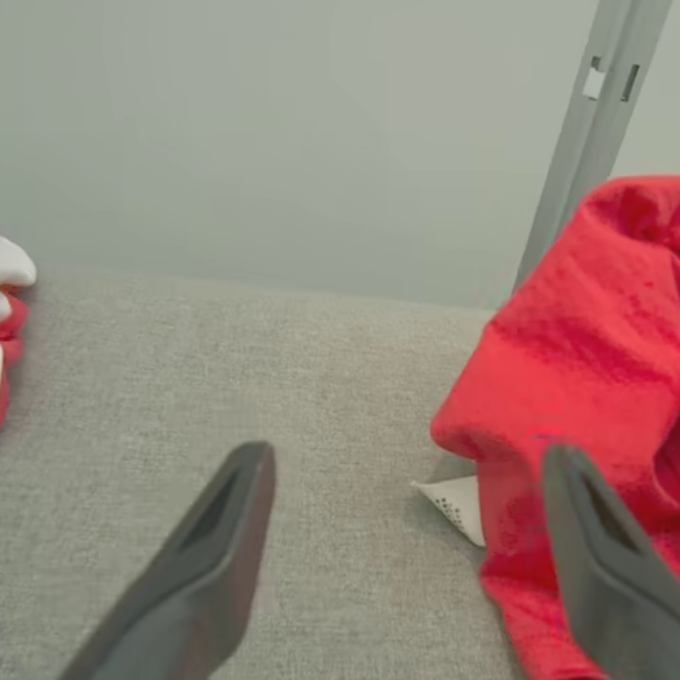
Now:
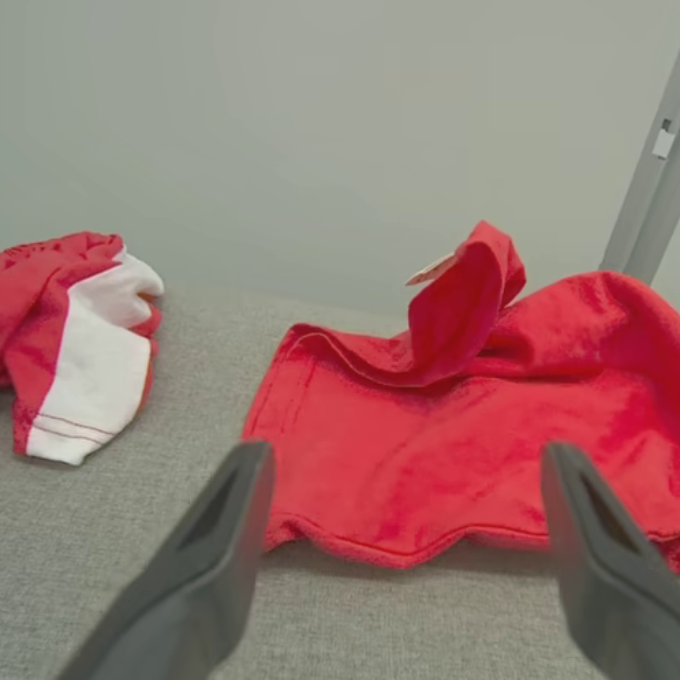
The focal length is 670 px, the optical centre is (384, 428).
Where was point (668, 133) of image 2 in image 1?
[598, 71]
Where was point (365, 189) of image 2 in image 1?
[278, 146]
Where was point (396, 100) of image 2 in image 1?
[304, 45]
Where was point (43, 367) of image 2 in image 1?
out of view
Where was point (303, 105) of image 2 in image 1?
[201, 55]
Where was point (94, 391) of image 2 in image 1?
out of view
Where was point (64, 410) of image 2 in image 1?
out of view
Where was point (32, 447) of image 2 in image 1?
out of view
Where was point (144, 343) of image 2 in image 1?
out of view
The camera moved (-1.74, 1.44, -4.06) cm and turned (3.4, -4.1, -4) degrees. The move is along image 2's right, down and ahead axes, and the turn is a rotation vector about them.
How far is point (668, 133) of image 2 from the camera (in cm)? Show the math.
Match in image 1: (598, 71)
Lens distortion: small
With the camera's turn undone = (598, 71) rotated by (-3.4, 4.1, 4) degrees = (668, 129)
Parallax in y = 129 − 133 = -4 px, too small to triangulate
Depth by eye ≈ 69.6 cm
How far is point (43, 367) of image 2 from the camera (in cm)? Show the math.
Match in image 1: out of view, so can't triangulate
Depth by eye ≈ 27.7 cm
